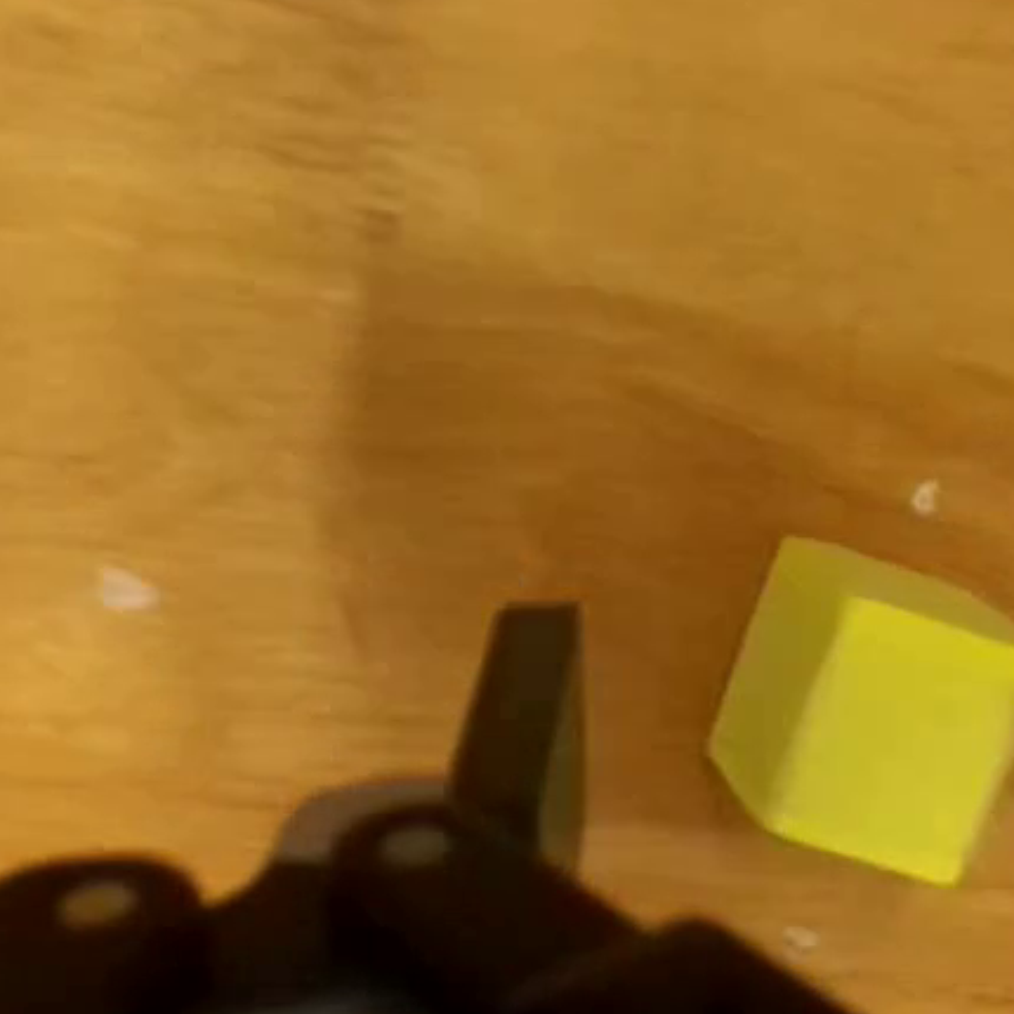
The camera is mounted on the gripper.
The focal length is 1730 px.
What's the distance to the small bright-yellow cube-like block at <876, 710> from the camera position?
around 22.2 centimeters
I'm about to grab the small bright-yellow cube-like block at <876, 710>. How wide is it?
around 4.1 centimeters
